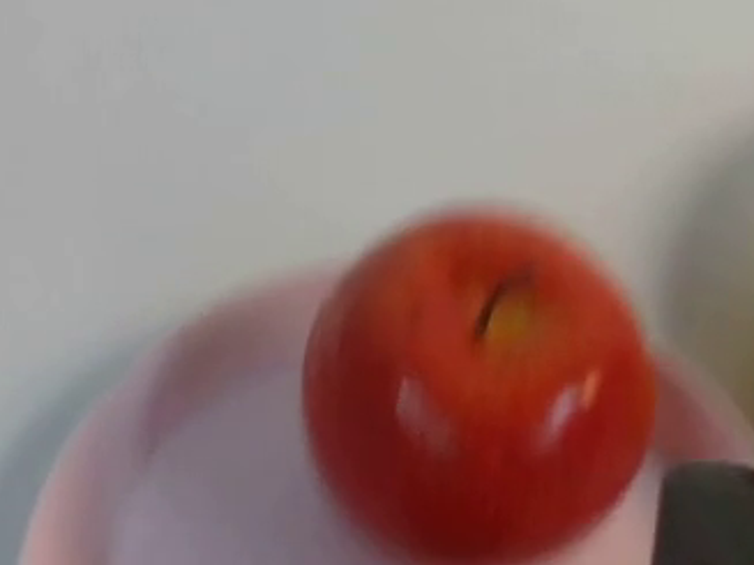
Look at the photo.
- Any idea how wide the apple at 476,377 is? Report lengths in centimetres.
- It measures about 7.6 cm.
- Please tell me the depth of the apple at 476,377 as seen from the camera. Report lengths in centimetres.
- Maybe 28.9 cm.
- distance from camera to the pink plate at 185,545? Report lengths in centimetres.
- About 34.9 cm from the camera.
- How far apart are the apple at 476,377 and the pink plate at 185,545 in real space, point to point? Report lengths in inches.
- Close to 3.9 in.
